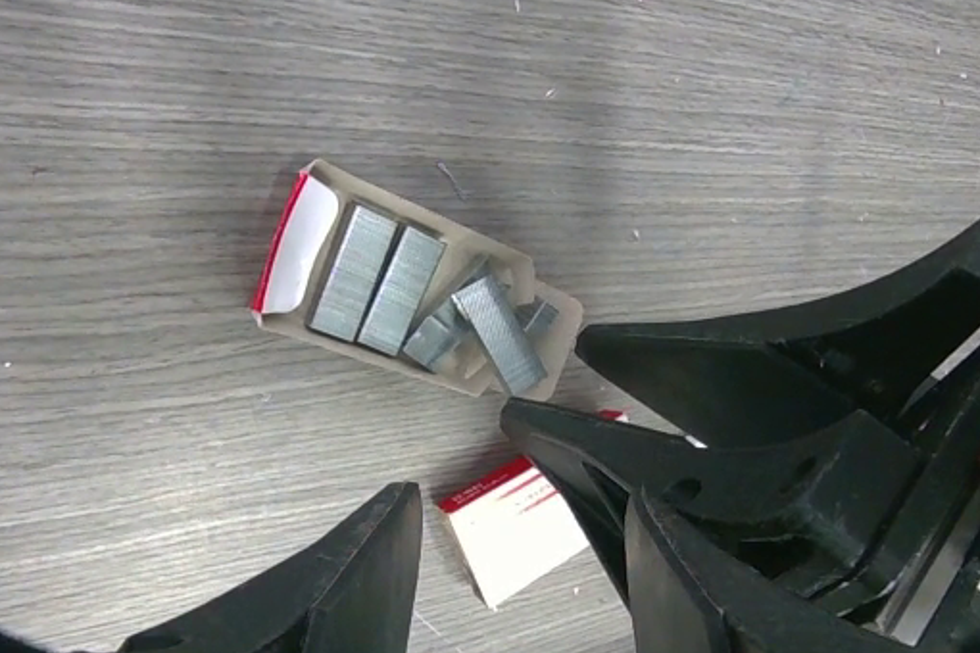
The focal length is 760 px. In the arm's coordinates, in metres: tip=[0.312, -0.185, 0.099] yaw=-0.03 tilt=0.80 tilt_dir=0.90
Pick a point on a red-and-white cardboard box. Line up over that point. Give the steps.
Red-and-white cardboard box: at (302, 250)
Where the gripper would land: (369, 405)
Error right in the image ≈ -0.019 m
Error up in the image ≈ 0.044 m
Image right, in the arm's axes = (cos(yaw), sin(yaw)) = (cos(-0.03), sin(-0.03)) = (1.000, -0.030)
Image up, in the arm's axes = (-sin(yaw), cos(yaw)) = (0.030, 1.000)
Move = error right · image right + error up · image up = -0.019 · (1.000, -0.030) + 0.044 · (0.030, 1.000) = (-0.018, 0.045) m
Goal = tip + move = (0.312, -0.185) + (-0.018, 0.045) = (0.294, -0.140) m
Distance to move = √((-0.018)² + 0.045²) = 0.048 m
Already lined up (within 0.02 m)? 0.048 ≥ 0.02, so no
